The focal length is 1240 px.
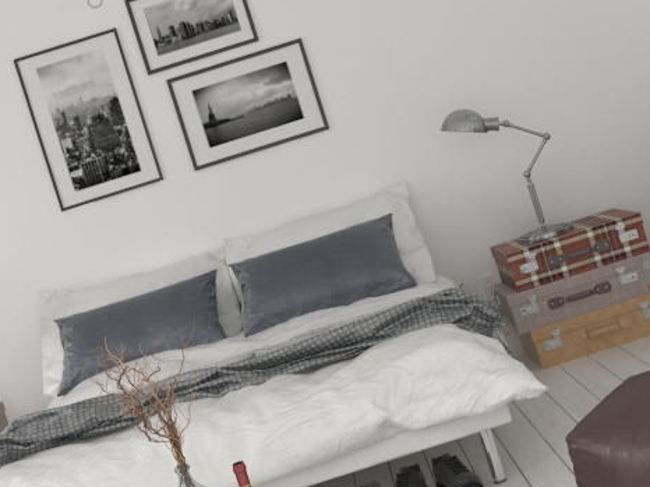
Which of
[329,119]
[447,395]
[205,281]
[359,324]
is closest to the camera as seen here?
[447,395]

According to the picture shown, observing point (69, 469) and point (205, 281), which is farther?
point (205, 281)

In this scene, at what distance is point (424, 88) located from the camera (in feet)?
20.7

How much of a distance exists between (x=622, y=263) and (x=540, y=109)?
1.05 metres

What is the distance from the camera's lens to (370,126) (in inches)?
249

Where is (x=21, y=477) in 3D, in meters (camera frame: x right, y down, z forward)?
(-1.01, 0.78, 4.18)

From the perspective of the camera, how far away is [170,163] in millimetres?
6325

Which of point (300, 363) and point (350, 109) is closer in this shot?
point (300, 363)

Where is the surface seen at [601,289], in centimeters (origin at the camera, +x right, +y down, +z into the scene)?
(127, 21, 567)

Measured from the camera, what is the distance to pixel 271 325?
18.7 feet

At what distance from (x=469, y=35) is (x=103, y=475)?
3.21 metres

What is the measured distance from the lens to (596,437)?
312cm

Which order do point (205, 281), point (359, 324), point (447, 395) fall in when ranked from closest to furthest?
1. point (447, 395)
2. point (359, 324)
3. point (205, 281)

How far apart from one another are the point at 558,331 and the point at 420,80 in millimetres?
1506

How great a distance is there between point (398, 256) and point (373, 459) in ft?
5.81

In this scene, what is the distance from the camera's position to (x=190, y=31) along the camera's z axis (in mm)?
6272

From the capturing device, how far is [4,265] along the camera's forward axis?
635cm

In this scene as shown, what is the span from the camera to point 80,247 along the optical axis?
20.8ft

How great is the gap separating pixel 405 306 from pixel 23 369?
268cm

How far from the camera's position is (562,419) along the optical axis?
15.6ft

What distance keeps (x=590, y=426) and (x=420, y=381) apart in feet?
3.25

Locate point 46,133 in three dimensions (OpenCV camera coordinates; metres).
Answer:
(-1.42, -0.56, 6.30)
